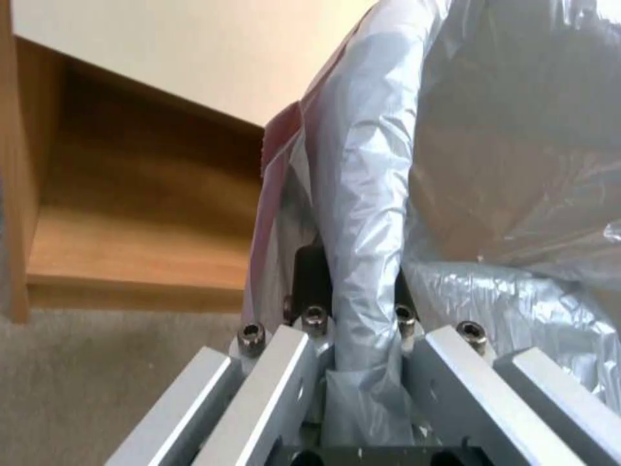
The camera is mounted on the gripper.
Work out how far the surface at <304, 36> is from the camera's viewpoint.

Around 24.4 cm.

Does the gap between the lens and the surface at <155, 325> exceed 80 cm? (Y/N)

N

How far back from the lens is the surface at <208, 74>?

About 24.1 cm from the camera.

